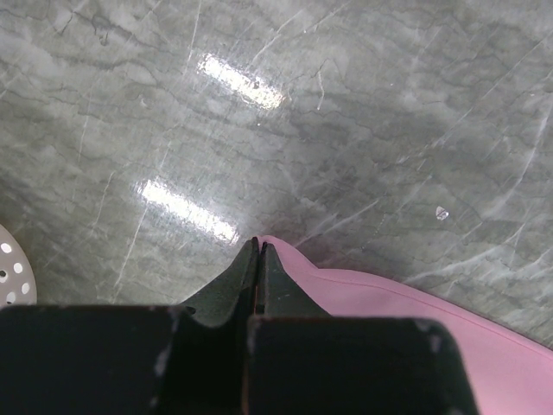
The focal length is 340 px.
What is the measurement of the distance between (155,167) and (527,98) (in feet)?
0.603

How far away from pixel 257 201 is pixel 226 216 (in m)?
0.018

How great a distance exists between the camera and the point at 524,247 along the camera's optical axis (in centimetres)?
17.6

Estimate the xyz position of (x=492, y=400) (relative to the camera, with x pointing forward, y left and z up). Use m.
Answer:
(0.205, -0.133, -0.117)

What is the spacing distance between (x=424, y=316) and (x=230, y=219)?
12.0 cm

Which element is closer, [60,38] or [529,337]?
[60,38]

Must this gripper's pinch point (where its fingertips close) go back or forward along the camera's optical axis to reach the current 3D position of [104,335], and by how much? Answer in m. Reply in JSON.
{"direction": "back", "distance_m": 0.117}

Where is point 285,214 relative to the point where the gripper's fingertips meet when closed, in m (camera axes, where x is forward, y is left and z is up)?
(0.027, -0.011, 0.015)

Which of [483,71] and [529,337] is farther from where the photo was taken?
[529,337]

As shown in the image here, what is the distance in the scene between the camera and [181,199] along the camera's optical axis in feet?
0.579

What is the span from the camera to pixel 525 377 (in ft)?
0.652

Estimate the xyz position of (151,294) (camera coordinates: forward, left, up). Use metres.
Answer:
(0.190, 0.070, -0.048)

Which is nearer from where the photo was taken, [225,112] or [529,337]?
[225,112]

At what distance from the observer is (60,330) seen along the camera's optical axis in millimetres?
33

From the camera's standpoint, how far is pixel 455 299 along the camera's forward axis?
0.184 meters

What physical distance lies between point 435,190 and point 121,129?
0.161m

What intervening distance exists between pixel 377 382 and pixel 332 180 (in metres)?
0.146

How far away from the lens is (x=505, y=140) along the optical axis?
0.535ft

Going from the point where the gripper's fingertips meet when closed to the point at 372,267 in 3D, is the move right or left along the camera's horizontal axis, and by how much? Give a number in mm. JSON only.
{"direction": "right", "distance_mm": 58}

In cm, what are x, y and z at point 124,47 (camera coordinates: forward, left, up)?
(16.0, 7.2, 7.8)

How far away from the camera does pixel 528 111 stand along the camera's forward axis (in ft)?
0.523

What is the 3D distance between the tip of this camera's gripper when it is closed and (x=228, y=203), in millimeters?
39

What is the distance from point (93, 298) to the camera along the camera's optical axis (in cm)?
19.3

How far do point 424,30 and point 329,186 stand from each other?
0.083 meters

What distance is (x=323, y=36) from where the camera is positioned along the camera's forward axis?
0.155 m
